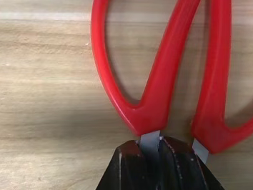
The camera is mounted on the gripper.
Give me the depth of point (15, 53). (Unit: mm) ~116 millimetres
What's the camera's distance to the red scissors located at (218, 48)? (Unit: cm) ~10.5 centimetres
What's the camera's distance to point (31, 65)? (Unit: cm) ~11.5 centimetres
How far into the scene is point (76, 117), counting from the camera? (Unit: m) ~0.110 metres
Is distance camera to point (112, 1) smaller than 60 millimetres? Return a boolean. False
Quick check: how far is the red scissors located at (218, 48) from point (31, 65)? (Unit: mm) ~72 millimetres
